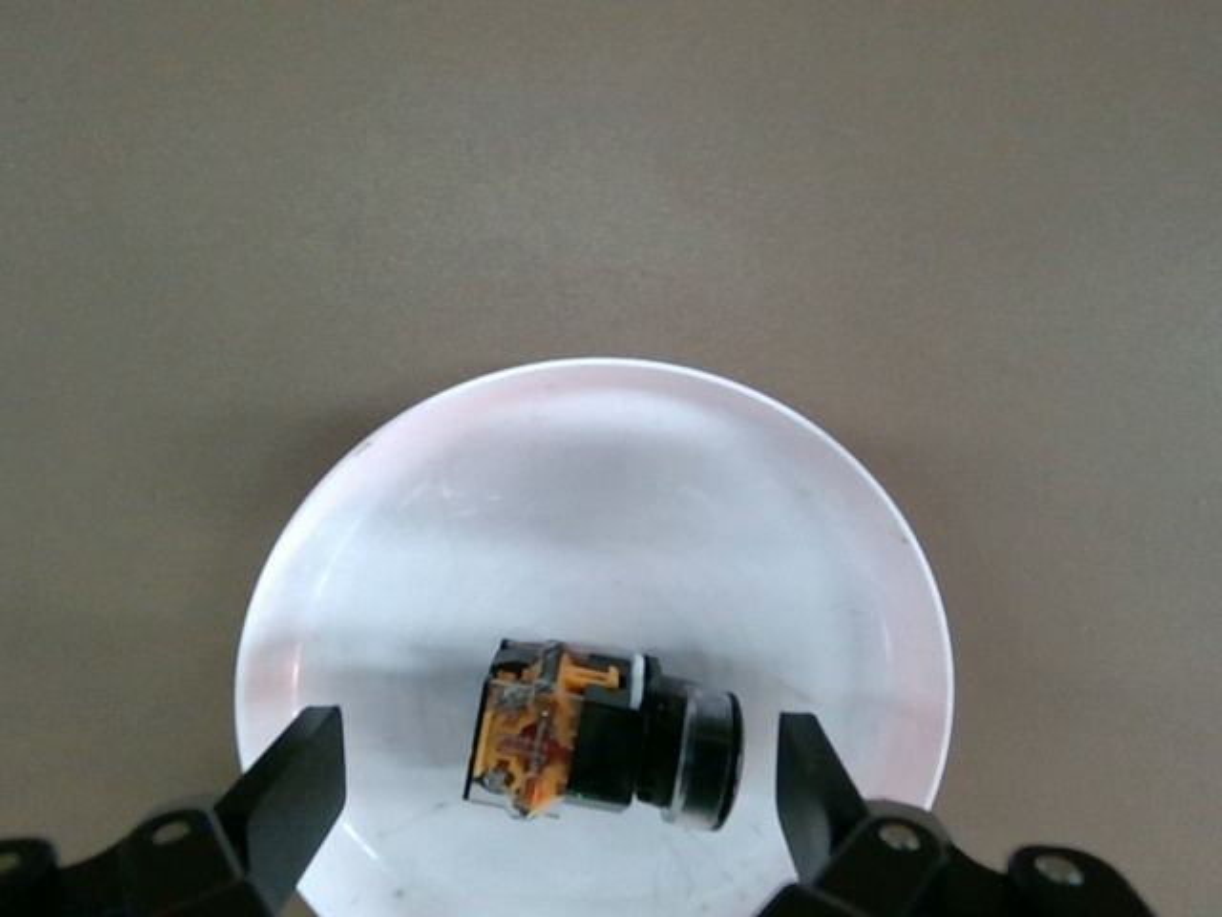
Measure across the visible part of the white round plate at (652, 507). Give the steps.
Physical span: about 17.7 cm
Opposite edges: (243, 638), (948, 638)
Apparent span = 948 - 243 = 705 px
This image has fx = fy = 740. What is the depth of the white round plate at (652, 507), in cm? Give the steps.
Distance from the camera = focal length * physical span / apparent span = 740 * 17.7 / 705 = 18.6 cm
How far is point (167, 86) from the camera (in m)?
0.18
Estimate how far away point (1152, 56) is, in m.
0.19
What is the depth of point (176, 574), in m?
0.20
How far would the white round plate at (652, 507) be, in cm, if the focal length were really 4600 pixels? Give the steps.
Distance from the camera = focal length * physical span / apparent span = 4600 * 17.7 / 705 = 115.5 cm
